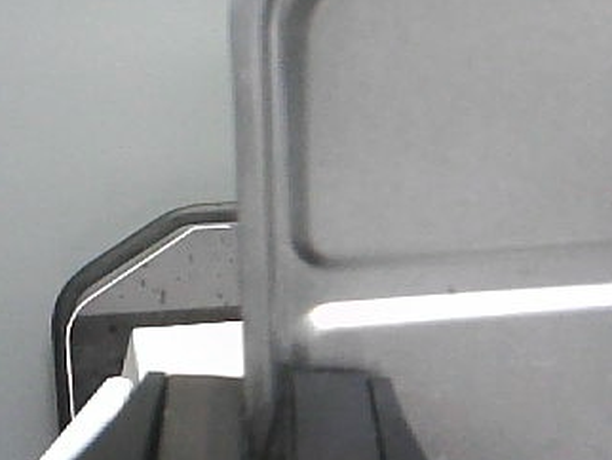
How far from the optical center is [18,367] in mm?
1058

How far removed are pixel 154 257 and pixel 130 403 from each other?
0.95 metres

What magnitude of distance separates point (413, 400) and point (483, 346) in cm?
1.3

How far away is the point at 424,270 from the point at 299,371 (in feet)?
0.08

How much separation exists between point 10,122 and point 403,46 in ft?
2.61

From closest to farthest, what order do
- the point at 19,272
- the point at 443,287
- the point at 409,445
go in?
the point at 409,445 → the point at 443,287 → the point at 19,272

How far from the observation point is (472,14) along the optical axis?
0.12 metres

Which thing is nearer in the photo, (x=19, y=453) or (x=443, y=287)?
(x=443, y=287)

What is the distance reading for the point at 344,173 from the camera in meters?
0.13

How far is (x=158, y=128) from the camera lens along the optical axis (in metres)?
0.97

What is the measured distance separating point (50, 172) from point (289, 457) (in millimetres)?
844

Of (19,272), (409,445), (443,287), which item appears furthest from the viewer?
(19,272)

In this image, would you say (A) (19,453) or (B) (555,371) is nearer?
(B) (555,371)

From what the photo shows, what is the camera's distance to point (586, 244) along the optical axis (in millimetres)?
139

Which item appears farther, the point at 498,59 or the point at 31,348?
the point at 31,348

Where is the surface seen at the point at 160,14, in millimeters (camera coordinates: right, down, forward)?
(-141, -210, 907)

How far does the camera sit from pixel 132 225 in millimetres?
1123

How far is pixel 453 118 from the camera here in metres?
0.13

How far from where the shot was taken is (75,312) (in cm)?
103.9

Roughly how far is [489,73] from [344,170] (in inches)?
0.90

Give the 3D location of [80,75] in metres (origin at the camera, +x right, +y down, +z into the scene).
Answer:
(-0.208, -0.143, 0.855)

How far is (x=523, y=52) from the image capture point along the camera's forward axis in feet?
0.41

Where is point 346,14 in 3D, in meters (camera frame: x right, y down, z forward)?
(0.005, -0.027, 0.119)
